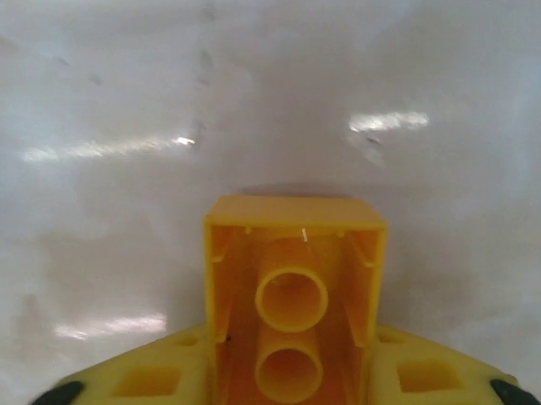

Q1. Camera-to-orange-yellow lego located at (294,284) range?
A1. roughly 8.0 centimetres

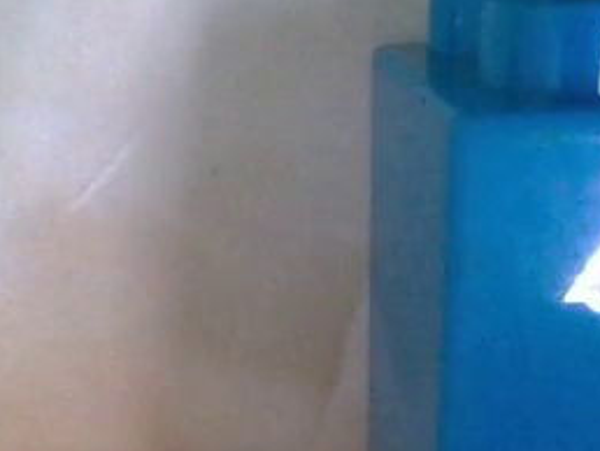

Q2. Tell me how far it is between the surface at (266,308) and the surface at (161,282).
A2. roughly 0.9 centimetres

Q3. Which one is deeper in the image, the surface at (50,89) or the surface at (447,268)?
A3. the surface at (50,89)

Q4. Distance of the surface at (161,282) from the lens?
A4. roughly 7.8 centimetres

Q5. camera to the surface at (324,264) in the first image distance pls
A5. roughly 8.6 centimetres

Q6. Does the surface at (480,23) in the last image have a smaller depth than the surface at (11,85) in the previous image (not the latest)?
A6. yes

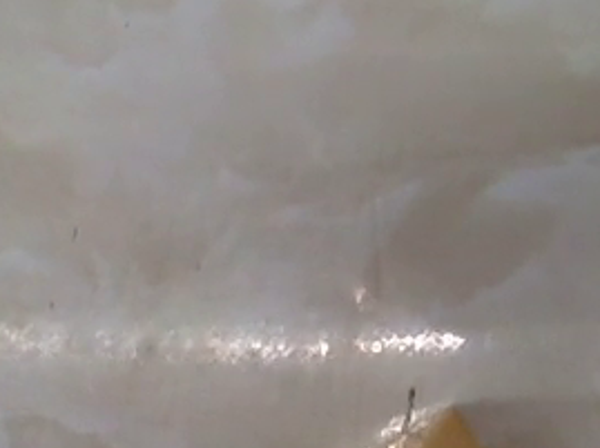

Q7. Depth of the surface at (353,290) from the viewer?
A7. roughly 12.3 centimetres

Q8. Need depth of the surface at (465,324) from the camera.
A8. roughly 11.9 centimetres

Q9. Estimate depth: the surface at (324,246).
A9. roughly 12.5 centimetres

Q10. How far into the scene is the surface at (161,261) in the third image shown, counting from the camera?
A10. roughly 13.1 centimetres

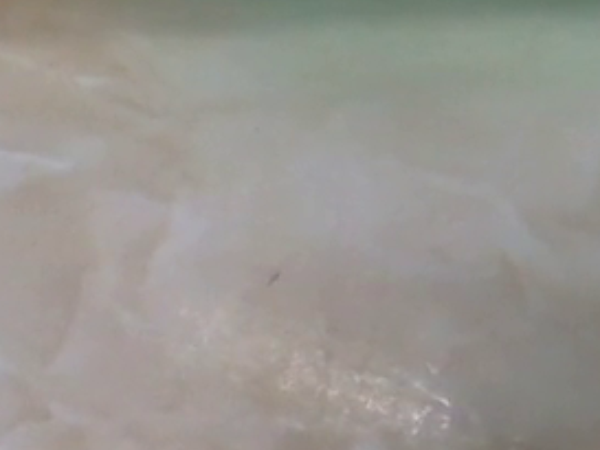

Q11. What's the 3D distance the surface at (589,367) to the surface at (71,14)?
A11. roughly 8.8 centimetres

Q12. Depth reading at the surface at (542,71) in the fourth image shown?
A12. roughly 11.0 centimetres

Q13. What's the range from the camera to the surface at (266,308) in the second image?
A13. roughly 7.9 centimetres

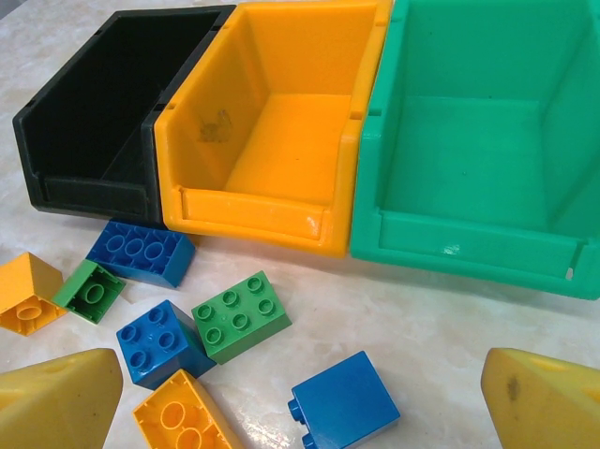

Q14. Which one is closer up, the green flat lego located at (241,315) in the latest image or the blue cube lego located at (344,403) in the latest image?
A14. the blue cube lego

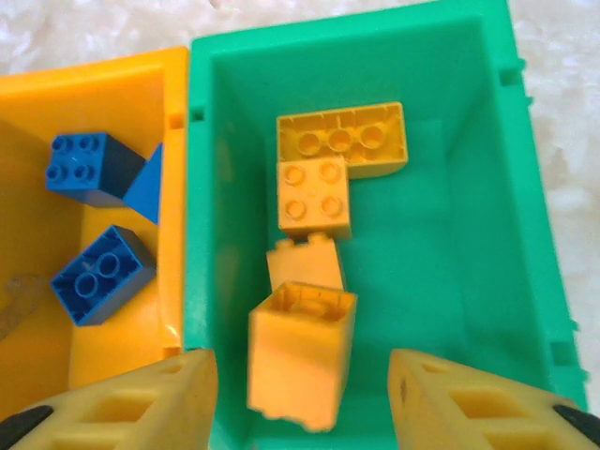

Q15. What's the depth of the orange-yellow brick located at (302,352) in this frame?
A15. roughly 11.8 centimetres

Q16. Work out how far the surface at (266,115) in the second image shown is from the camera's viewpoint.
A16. roughly 7.4 centimetres

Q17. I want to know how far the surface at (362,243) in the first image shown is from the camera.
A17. roughly 7.4 centimetres

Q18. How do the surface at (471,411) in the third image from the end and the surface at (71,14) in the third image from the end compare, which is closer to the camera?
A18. the surface at (471,411) in the third image from the end

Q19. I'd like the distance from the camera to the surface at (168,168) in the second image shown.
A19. roughly 7.5 centimetres

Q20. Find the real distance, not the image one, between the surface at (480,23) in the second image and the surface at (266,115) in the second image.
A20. roughly 2.4 centimetres

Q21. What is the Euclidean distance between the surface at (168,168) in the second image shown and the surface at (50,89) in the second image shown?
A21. roughly 1.1 centimetres

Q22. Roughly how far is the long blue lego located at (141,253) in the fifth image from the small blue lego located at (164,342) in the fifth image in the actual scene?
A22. roughly 7.8 centimetres

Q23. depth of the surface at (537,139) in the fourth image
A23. roughly 10.9 centimetres

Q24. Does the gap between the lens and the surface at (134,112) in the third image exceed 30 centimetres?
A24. no

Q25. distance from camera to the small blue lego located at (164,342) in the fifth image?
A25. roughly 18.6 centimetres

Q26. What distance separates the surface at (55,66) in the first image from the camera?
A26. roughly 8.2 centimetres

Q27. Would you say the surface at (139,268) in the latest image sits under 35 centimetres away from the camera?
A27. yes

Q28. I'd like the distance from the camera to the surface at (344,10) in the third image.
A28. roughly 12.7 centimetres

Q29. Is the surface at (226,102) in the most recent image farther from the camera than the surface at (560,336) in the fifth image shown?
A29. no

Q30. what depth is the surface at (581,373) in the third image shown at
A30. roughly 11.5 centimetres

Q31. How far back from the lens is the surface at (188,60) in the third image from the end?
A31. roughly 12.6 centimetres

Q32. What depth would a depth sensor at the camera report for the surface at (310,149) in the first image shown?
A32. roughly 8.4 centimetres

